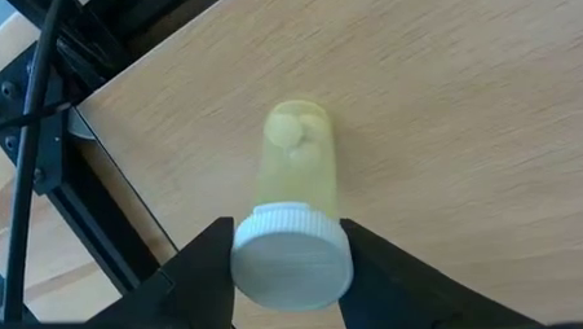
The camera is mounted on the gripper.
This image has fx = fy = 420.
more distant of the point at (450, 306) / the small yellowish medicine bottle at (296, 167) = the small yellowish medicine bottle at (296, 167)
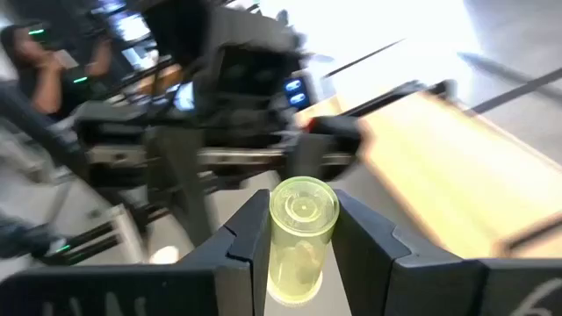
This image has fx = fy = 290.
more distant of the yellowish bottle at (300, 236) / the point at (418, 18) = the point at (418, 18)
